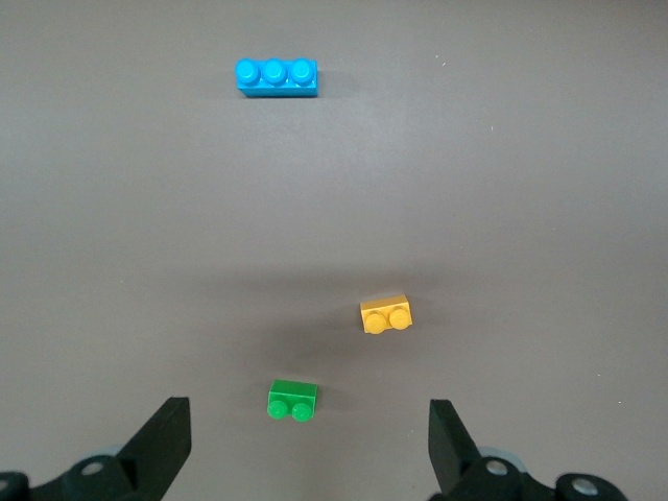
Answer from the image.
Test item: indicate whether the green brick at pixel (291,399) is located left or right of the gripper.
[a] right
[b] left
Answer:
[b]
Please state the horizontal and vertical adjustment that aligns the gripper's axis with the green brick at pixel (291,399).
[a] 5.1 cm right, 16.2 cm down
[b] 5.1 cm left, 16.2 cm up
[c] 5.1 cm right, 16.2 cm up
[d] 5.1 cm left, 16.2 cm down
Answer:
[d]
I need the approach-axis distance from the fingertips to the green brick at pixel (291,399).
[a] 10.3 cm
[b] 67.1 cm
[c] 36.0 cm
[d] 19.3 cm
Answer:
[c]
